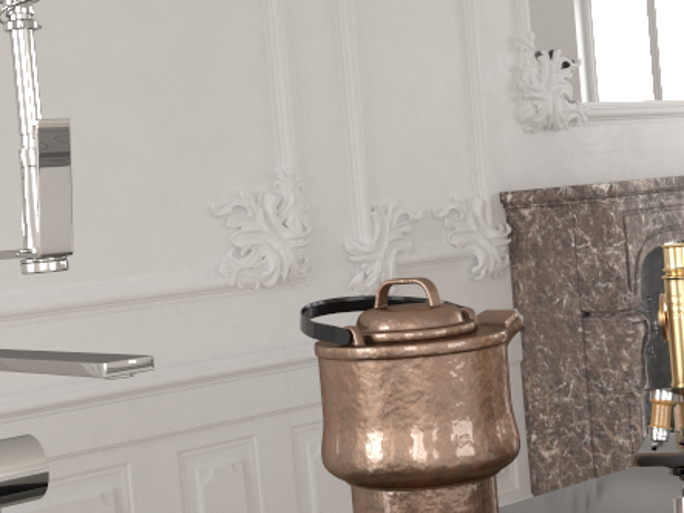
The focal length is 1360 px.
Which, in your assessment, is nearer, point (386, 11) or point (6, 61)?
point (6, 61)

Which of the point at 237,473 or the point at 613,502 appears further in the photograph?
the point at 237,473

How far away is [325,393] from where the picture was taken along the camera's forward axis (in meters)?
1.18

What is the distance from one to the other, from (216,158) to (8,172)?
2.31ft

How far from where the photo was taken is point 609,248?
467 cm

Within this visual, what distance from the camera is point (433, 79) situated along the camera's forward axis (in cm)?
476

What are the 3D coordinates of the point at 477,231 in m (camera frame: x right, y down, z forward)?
(0.48, -0.09, 4.84)

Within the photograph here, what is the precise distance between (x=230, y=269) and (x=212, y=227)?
14cm

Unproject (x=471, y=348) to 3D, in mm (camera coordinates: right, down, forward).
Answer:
(107, 76, 1132)

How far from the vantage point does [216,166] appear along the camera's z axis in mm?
4133

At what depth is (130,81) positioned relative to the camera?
394cm

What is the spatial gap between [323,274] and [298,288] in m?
0.11

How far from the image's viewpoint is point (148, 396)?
3924 millimetres

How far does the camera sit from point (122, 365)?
2.77 ft

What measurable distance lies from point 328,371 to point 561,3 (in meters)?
4.29

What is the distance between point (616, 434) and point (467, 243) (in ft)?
2.73

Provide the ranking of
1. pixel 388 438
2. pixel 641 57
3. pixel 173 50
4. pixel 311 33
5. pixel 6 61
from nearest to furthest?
pixel 388 438 → pixel 6 61 → pixel 173 50 → pixel 311 33 → pixel 641 57

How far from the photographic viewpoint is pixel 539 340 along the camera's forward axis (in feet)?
16.1

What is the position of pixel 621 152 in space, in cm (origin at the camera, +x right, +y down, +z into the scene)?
(110, -41, 545)

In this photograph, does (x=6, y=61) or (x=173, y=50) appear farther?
(x=173, y=50)

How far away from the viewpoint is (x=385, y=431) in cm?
113

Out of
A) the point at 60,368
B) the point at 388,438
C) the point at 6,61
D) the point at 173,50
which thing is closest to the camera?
the point at 60,368

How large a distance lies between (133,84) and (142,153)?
20 centimetres
